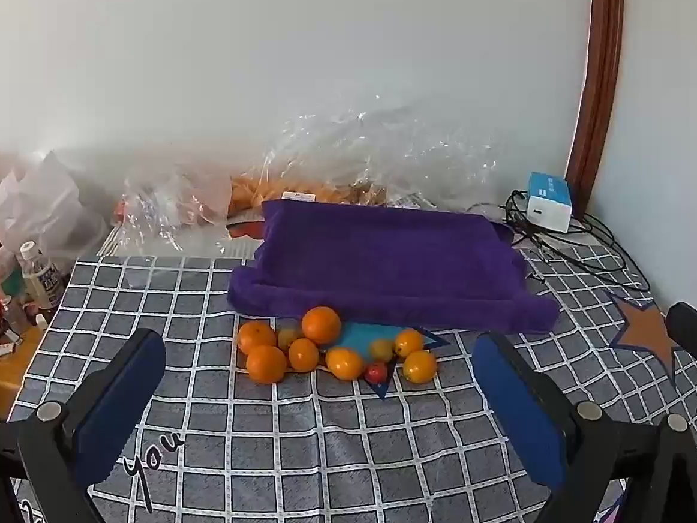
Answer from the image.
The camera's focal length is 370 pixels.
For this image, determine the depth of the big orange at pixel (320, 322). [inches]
14.8

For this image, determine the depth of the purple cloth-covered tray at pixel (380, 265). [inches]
19.8

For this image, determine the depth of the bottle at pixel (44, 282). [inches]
18.7

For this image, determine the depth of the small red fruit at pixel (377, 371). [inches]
13.4

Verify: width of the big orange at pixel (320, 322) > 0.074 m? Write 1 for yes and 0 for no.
0

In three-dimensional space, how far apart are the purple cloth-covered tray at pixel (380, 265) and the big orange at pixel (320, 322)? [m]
0.158

